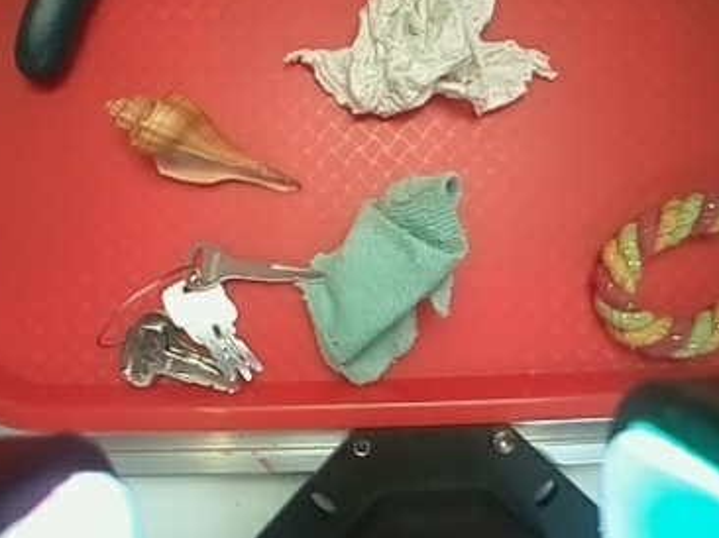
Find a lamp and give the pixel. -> can't see any lamp
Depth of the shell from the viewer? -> about 26.6 centimeters
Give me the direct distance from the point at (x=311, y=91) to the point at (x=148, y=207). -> about 9.1 centimeters
